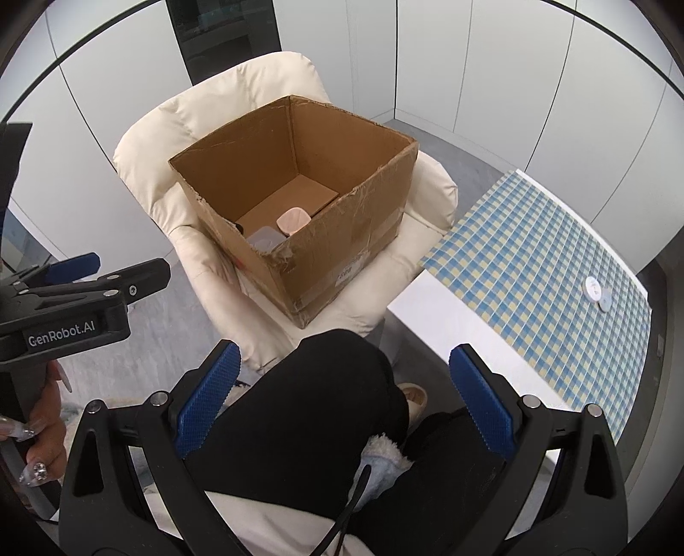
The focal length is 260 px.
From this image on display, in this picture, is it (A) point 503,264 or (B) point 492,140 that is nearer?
(A) point 503,264

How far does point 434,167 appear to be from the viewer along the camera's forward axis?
0.457m

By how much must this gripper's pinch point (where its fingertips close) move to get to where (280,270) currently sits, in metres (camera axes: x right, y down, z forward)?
(-0.066, -0.037, 0.137)

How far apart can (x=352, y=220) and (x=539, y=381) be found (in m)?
0.385

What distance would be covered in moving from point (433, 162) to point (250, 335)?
43.8cm

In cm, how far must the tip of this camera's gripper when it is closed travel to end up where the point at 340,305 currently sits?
33.0

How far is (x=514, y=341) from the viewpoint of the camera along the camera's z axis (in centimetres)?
34.7

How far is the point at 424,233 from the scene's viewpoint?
526mm

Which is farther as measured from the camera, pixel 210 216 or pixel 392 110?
pixel 392 110

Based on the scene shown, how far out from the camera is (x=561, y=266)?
404 mm

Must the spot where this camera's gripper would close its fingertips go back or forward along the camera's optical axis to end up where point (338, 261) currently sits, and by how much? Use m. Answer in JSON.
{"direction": "forward", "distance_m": 0.228}

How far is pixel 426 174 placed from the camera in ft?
1.529

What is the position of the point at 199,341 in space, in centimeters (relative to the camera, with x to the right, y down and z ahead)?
(-53.5, 26.3, 85.4)

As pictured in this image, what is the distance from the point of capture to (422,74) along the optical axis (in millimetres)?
1119

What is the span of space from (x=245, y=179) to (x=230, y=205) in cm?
6.2

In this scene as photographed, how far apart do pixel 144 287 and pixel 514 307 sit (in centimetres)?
47.8

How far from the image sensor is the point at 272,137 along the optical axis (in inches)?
18.98

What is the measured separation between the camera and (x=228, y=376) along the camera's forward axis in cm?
9.6

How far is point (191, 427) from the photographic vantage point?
0.062 meters

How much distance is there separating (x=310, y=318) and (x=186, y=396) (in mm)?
362

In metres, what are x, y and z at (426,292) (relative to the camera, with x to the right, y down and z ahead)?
(0.132, 0.035, 0.404)

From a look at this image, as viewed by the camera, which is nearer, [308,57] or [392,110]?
[308,57]

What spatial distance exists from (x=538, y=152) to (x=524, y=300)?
1.067 metres

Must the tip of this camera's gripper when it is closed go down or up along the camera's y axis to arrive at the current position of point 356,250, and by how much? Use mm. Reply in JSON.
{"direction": "up", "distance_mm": 65}

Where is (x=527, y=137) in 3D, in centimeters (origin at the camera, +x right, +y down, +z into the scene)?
(90.5, -65.0, 93.7)

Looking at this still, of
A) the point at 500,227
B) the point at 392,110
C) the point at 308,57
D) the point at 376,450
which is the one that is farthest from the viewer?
the point at 392,110

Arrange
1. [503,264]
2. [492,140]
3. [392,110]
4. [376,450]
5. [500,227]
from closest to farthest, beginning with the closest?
[376,450], [503,264], [500,227], [492,140], [392,110]
